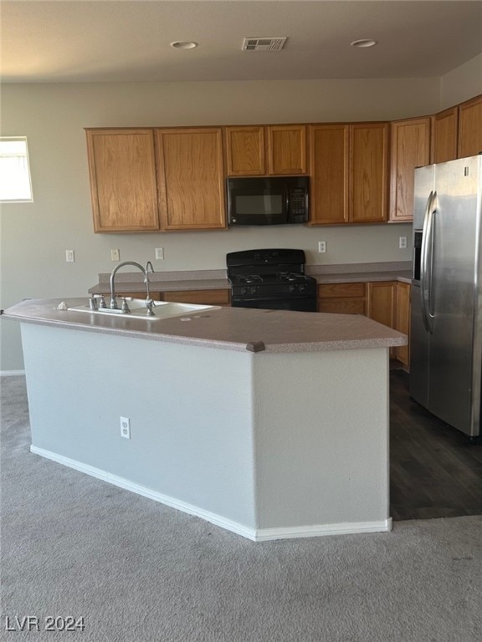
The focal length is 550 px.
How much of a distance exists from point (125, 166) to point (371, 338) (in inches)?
128

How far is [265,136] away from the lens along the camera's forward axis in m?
4.78

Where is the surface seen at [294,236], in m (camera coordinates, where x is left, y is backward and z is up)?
(-0.51, -5.25, 0.80)

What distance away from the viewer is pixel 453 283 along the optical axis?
3449mm

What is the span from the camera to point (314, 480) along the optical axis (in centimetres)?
238

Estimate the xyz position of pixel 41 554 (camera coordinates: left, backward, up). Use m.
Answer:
(0.84, -2.32, -0.99)

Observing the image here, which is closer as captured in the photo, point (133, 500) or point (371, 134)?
point (133, 500)

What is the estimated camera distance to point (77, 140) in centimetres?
503

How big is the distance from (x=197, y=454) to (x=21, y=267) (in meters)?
3.41

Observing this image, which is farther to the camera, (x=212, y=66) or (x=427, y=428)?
(x=212, y=66)

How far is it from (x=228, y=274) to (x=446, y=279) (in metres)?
2.20

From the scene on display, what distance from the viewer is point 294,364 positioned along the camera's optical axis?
7.53 ft

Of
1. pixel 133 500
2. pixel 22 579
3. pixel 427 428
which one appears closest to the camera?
pixel 22 579

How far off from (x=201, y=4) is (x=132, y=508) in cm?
286

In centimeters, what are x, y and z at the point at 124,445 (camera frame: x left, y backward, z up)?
(61, -289, -66)

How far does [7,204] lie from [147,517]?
12.0 feet

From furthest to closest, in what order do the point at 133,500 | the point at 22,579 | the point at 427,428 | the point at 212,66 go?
1. the point at 212,66
2. the point at 427,428
3. the point at 133,500
4. the point at 22,579

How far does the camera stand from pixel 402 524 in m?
2.45

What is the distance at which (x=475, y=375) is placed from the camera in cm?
331

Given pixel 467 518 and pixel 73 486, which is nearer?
pixel 467 518

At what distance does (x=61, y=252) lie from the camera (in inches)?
204

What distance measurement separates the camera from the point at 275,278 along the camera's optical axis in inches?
194

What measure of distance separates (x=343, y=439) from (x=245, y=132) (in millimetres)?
3243
